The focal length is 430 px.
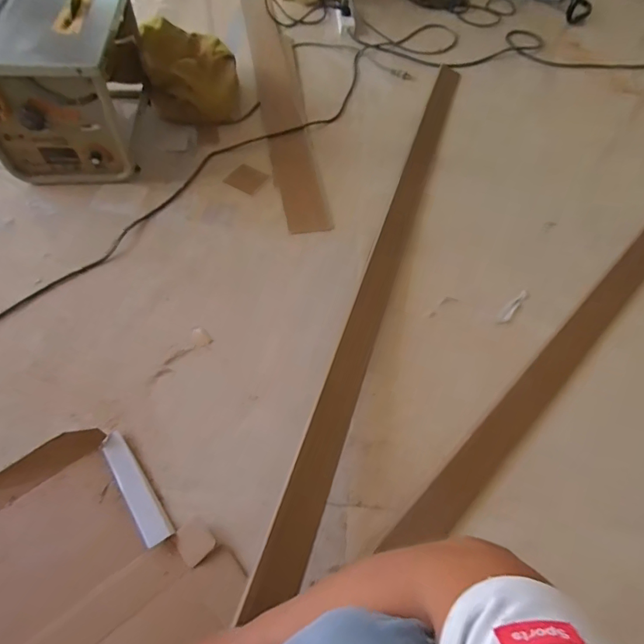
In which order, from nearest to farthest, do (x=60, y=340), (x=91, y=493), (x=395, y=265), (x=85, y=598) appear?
(x=85, y=598) → (x=91, y=493) → (x=60, y=340) → (x=395, y=265)

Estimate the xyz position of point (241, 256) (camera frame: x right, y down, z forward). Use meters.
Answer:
(-0.169, -0.137, 0.893)

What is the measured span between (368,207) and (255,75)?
0.64m

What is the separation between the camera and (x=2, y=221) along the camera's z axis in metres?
0.93

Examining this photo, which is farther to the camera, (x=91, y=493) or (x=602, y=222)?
(x=602, y=222)

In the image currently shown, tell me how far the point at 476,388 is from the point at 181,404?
507mm

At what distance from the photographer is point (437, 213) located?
100.6 centimetres

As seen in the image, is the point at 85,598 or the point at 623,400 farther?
the point at 623,400

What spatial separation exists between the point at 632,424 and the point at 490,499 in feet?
1.65

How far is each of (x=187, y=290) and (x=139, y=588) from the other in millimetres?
503

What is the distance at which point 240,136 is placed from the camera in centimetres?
112.7

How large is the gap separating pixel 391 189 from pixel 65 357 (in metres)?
0.77

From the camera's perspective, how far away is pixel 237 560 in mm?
607

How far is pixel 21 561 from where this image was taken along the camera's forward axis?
589 mm

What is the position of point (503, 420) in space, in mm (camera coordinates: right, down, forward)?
(310, 168, 725)

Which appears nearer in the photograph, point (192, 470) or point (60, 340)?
point (192, 470)

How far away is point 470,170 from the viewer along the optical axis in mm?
1118

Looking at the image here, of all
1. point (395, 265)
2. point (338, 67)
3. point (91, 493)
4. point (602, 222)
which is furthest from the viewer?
point (338, 67)

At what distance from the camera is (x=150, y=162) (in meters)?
1.01

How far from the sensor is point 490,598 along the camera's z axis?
23.4 centimetres

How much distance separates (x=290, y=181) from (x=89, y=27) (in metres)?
0.51

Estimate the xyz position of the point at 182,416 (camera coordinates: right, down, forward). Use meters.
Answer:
(-0.232, 0.157, 0.713)

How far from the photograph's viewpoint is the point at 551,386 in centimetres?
77.6
